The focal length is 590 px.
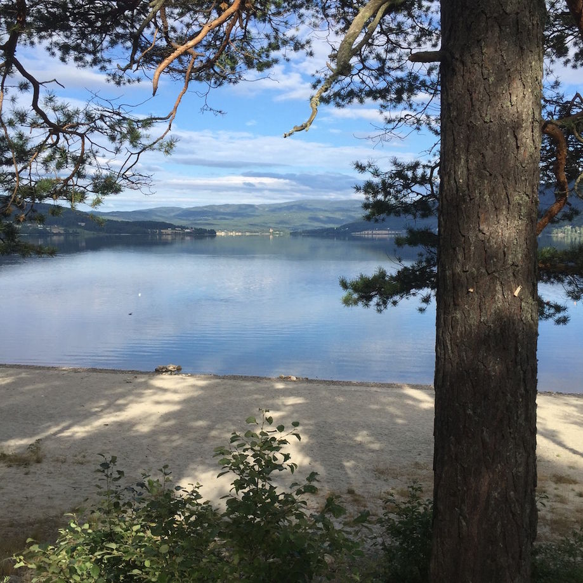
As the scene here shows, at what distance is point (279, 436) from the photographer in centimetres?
599

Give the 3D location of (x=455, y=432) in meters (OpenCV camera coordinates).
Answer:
(0.71, 0.61, 2.53)

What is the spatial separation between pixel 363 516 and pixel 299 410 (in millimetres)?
5174

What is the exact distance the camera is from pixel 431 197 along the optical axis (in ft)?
16.3

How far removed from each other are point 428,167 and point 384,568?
337 centimetres

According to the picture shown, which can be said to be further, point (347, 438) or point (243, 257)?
point (243, 257)

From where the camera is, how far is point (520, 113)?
8.09 ft

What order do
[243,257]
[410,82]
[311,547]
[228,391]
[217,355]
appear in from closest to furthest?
1. [311,547]
2. [410,82]
3. [228,391]
4. [217,355]
5. [243,257]

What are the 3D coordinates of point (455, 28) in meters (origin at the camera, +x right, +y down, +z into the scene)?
(0.72, -1.15, 2.57)

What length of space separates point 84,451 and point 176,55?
3.93 metres

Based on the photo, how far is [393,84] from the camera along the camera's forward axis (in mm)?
5688

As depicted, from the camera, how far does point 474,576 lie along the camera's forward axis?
8.19ft

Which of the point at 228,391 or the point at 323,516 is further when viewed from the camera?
the point at 228,391

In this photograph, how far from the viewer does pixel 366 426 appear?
6.84 meters

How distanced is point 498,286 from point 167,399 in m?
6.37

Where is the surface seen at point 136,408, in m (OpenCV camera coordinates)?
(-2.00, 1.51, 7.55)

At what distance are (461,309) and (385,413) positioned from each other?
5181mm

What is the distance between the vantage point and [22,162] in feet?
16.5

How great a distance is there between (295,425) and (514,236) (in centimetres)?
123

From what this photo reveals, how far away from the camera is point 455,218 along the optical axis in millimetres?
2525

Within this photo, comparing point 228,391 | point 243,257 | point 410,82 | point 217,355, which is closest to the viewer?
point 410,82

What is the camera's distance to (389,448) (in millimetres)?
6070

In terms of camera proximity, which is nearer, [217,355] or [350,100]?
[350,100]
